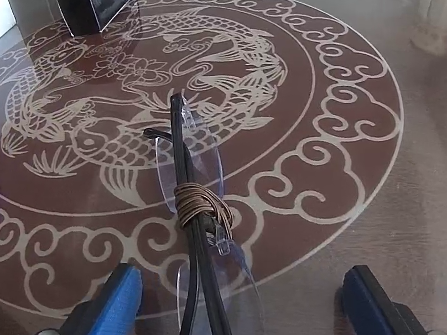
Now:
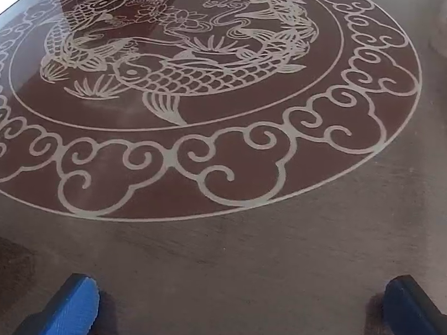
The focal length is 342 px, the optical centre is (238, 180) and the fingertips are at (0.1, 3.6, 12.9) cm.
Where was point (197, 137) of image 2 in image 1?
[157, 221]
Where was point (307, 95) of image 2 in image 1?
[275, 156]
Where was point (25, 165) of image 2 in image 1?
out of view
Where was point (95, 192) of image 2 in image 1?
[59, 288]
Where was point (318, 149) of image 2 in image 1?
[287, 224]
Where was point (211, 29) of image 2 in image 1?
[170, 81]
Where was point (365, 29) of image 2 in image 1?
[338, 59]
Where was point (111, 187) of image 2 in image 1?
[74, 282]
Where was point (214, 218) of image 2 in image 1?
[178, 314]
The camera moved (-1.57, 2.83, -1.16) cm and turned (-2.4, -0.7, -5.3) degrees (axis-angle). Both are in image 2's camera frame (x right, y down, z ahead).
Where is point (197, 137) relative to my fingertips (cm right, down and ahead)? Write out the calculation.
Same point in image 1: (157, 221)
Lens distortion: small
With the camera's turn undone = (157, 221) rotated by (2.4, 0.7, 5.3) degrees = (159, 199)
Disparity in y = 199 - 137 = 62 px
Pixels from centre = 199 - 180 = 19 px
Depth = (focal length × move down - pixels from centre × move ahead) / disparity = (342 × 2.83 - 19 × (-1.16)) / 62 = (967.86 - (-22.04)) / 62 = 989.9 / 62 = 16.0 cm
Right of the camera = (x - centre x) × depth / focal length = (197 - 238) × 16.0 / 342 = -1.9 cm
Down from the camera = (y - centre y) × depth / focal length = (137 - 180) × 16.0 / 342 = -2.0 cm
From the fingertips = (right, down, depth) - fingertips = (-1.9, -2.0, 16.0) - (0.1, 3.6, 12.9) = (-2.0, -5.6, 3.1) cm
Between the fingers? no
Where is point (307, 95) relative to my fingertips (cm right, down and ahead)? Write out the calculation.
Same point in image 1: (275, 156)
Lens distortion: small
With the camera's turn undone = (275, 156) rotated by (2.4, 0.7, 5.3) degrees = (282, 145)
Disparity in y = 145 - 95 = 50 px
Pixels from centre = 145 - 180 = -35 px
Depth = (focal length × move down - pixels from centre × move ahead) / disparity = (342 × 2.83 - (-35) × (-1.16)) / 50 = (967.86 - 40.6) / 50 = 927.26 / 50 = 18.5 cm
Right of the camera ≈ 3.9 cm
Down from the camera ≈ -4.7 cm
From the fingertips = (right, down, depth) - fingertips = (3.9, -4.7, 18.5) - (0.1, 3.6, 12.9) = (3.8, -8.3, 5.6) cm
Between the fingers? no
